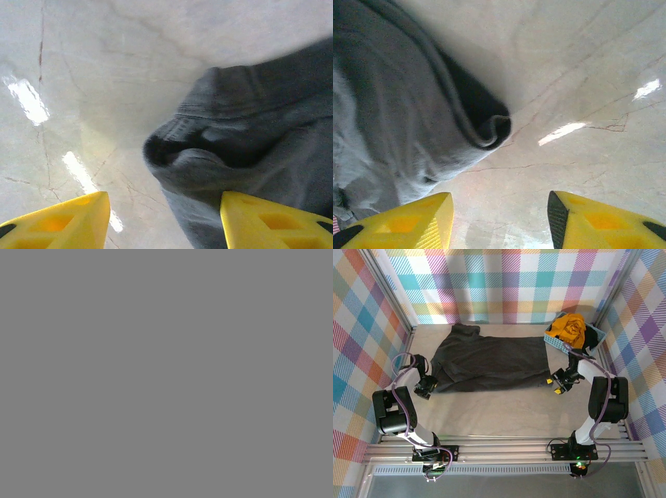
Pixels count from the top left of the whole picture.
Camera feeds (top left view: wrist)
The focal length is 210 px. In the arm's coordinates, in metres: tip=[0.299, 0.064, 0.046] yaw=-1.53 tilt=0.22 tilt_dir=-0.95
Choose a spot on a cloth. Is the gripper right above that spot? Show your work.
Cloth: pixel (249, 144)
Spot straight below the gripper: (163, 193)
Gap right in the image ≈ 0.044 m
Gap up in the image ≈ 0.021 m
Image right, in the arm's axes = (cos(yaw), sin(yaw)) = (cos(-1.53), sin(-1.53)) = (0.041, -0.999)
Image up, in the arm's axes = (-sin(yaw), cos(yaw)) = (0.999, 0.041)
Move = gap right × image right + gap up × image up = 0.044 × (0.041, -0.999) + 0.021 × (0.999, 0.041) = (0.023, -0.043) m
Target = tip + move = (0.299, 0.064) + (0.023, -0.043) = (0.322, 0.021) m
Length of the move = √(0.023² + (-0.043)²) = 0.049 m
Lined up (within 0.02 m)? 0.049 ≥ 0.02, so no
